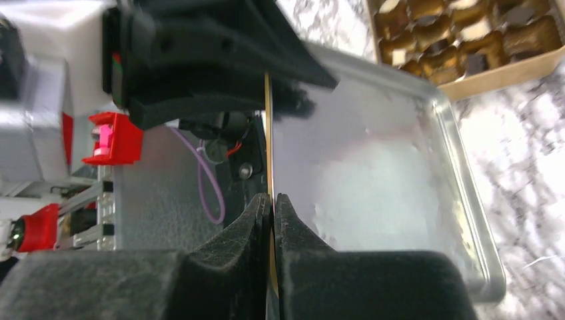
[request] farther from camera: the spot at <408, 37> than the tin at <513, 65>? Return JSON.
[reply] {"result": true}
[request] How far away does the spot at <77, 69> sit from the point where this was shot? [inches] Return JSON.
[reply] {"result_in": 4.9}
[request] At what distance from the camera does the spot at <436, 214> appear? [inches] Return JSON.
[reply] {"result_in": 8.8}
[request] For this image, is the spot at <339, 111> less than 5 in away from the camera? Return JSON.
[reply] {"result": false}
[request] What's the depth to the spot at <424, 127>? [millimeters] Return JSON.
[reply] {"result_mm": 258}
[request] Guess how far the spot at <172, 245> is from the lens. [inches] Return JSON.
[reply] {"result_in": 24.0}
